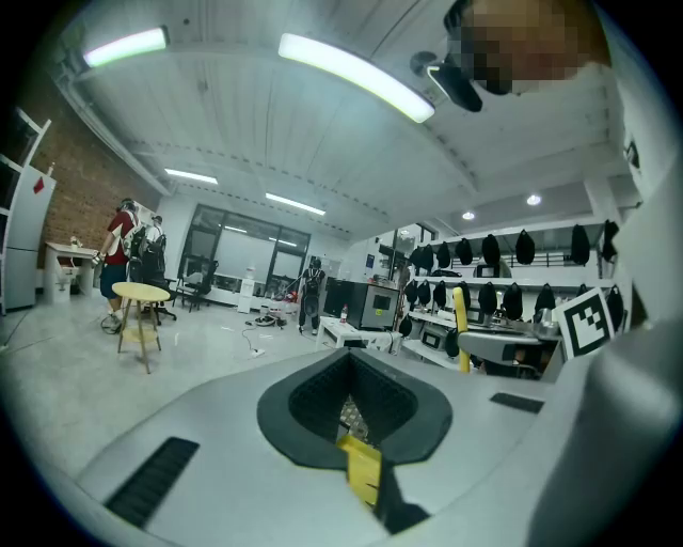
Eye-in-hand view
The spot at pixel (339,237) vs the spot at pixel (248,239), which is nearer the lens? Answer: the spot at pixel (248,239)
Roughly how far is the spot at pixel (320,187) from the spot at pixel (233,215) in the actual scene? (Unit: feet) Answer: 9.6 feet
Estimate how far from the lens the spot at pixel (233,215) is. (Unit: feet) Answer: 12.8 feet
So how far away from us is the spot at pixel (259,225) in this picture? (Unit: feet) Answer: 13.8 feet
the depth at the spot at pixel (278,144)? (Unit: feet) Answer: 6.0 feet
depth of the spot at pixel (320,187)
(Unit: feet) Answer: 9.2 feet
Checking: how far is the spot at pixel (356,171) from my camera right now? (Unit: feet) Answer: 7.2 feet
